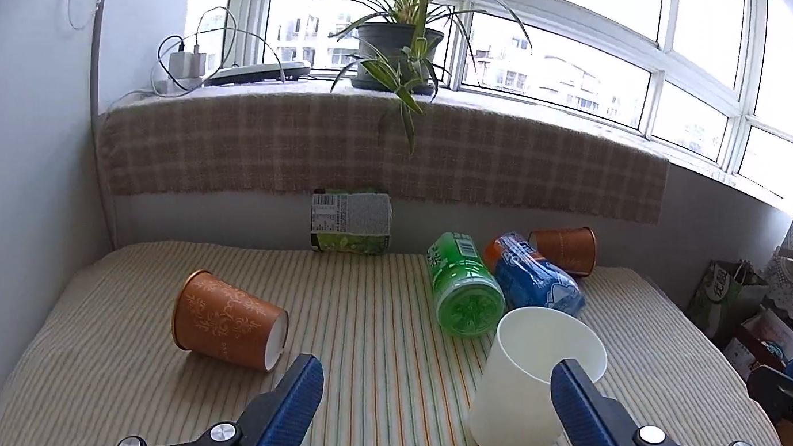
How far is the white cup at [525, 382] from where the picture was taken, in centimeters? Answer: 18.6 cm
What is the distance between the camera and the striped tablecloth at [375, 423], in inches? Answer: 9.6 in
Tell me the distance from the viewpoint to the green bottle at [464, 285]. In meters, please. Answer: 0.316 m
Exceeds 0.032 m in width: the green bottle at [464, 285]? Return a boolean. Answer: True
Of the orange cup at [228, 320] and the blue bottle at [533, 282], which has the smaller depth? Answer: The orange cup
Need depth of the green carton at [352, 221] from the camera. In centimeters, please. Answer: 41.1 cm
